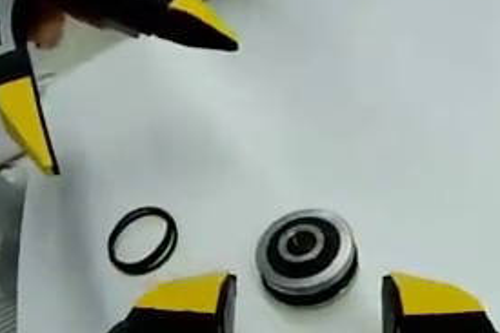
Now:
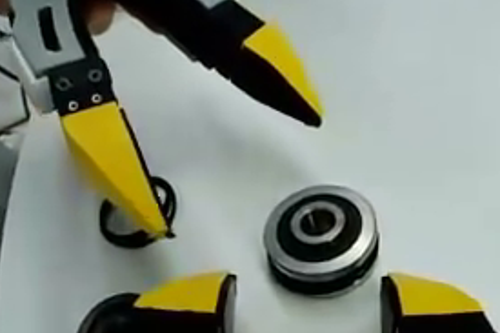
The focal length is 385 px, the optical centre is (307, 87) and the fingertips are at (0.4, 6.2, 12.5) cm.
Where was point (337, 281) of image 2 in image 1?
[321, 294]
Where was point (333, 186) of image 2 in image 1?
[314, 209]
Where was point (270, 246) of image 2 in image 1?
[261, 267]
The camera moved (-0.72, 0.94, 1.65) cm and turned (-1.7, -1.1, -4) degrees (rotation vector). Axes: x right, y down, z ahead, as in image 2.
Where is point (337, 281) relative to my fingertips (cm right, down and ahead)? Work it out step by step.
In image 1: (321, 294)
Lens distortion: too large to triangulate
Depth: about 12.2 cm
Right of the camera: about 1.1 cm
Down from the camera: about 6.8 cm
From the fingertips = (right, down, depth) - fingertips = (1.1, 6.8, 12.2) - (0.4, 6.2, 12.5) = (0.7, 0.6, -0.3) cm
Between the fingers? yes
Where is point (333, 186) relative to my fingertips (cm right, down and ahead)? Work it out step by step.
In image 1: (314, 209)
Lens distortion: small
Without the rotation = (314, 209) rotated by (1.7, 1.1, 4) degrees = (313, 197)
Disparity in x = 313 - 333 = -20 px
Pixels from centre = 313 - 307 = 6 px
Depth = (focal length * move right - pixels from centre * move ahead) / disparity = (385 * (-0.72) - 6 * 1.65) / (-20) = (-277.2 - 9.9) / (-20) = -287.1 / (-20) = 14.4 cm
Right of the camera = (x - centre x) * depth / focal length = (333 - 307) * 14.4 / 385 = 1.0 cm
Down from the camera = (y - centre y) * depth / focal length = (186 - 87) * 14.4 / 385 = 3.7 cm
From the fingertips = (right, down, depth) - fingertips = (1.0, 3.7, 14.4) - (0.4, 6.2, 12.5) = (0.6, -2.5, 1.9) cm
Between the fingers? no
